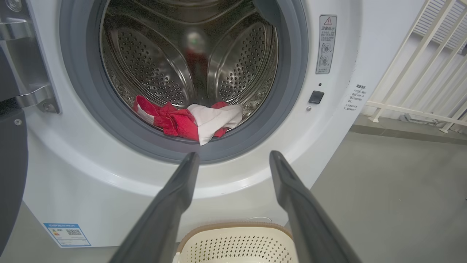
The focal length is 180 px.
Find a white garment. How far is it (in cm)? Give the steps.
Pixel: (213, 119)
Endpoints: (196, 124), (241, 109)
Size in pixels = √((241 − 196)² + (124 − 109)²) = 47 px
True size ≈ 11.2 cm
Distance from the camera = focal length × true size / size in pixels = 180 × 11.2 / 47 = 42.9 cm
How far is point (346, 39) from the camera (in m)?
0.260
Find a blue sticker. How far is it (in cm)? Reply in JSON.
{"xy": [67, 233], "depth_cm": 38.6}
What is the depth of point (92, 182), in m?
0.309
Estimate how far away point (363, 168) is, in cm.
96.8
